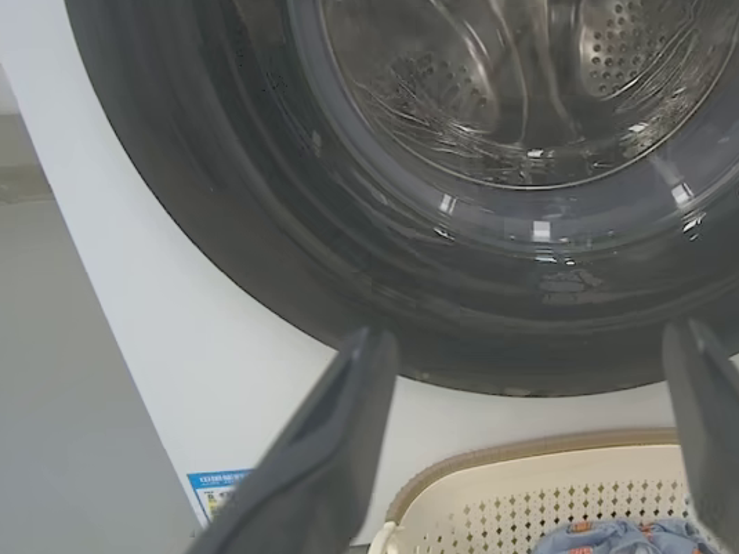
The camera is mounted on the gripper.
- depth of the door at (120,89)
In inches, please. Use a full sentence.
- The door at (120,89) has a depth from the camera of 14.2in.
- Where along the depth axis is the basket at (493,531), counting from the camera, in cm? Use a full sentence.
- The range from the camera to the basket at (493,531) is 55.3cm.
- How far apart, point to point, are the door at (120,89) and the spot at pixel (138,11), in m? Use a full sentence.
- The estimated distance from the spot at pixel (138,11) to the door at (120,89) is 0.040m.
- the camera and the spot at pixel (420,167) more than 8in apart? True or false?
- true
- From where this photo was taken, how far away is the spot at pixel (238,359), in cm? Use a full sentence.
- Along the camera's viewing axis, the spot at pixel (238,359) is 49.3cm out.
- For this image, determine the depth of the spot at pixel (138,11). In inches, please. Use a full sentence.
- The estimated depth of the spot at pixel (138,11) from the camera is 13.3in.
